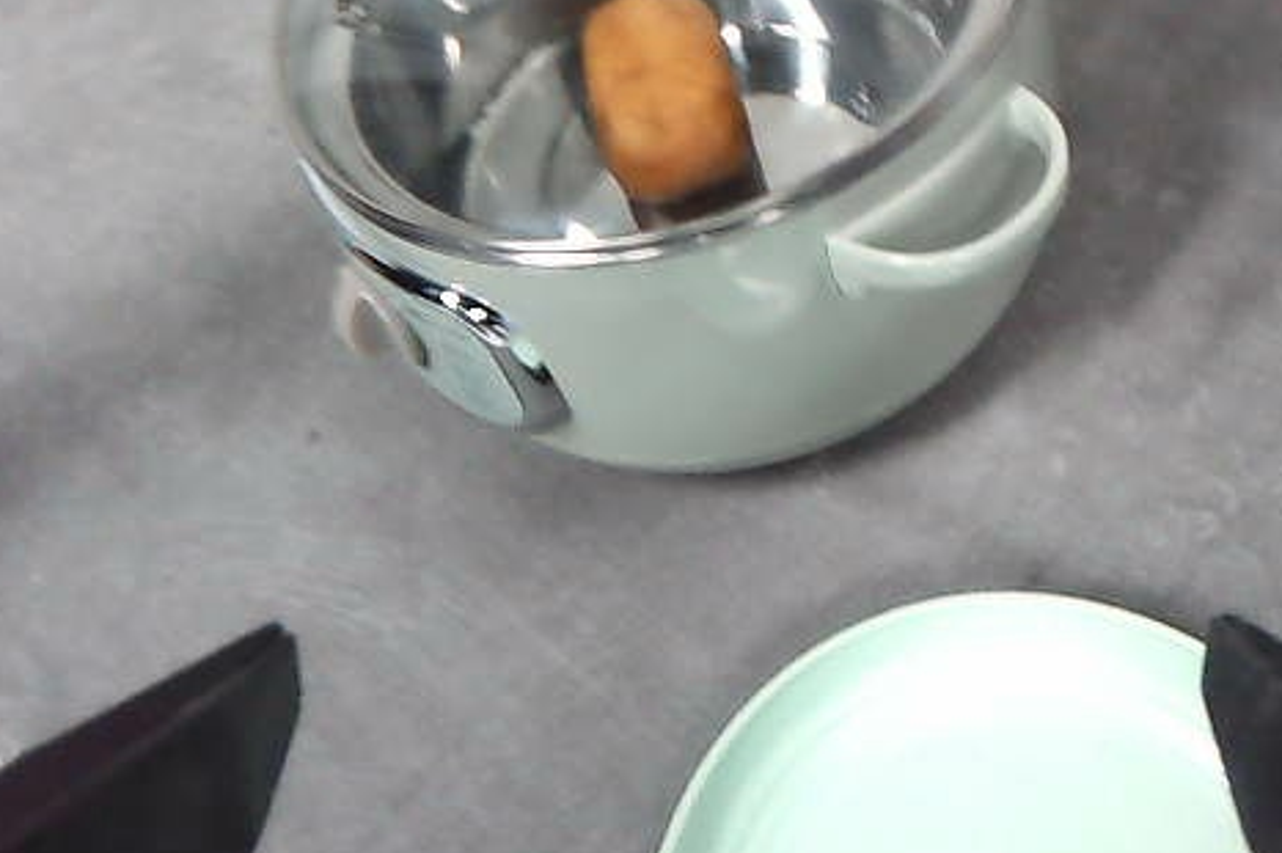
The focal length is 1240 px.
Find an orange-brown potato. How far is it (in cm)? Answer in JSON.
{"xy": [664, 97], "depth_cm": 40.5}
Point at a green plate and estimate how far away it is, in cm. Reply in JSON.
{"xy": [964, 821], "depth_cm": 35.2}
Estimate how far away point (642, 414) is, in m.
0.38
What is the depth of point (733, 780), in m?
0.36
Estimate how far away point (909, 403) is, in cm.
40.8
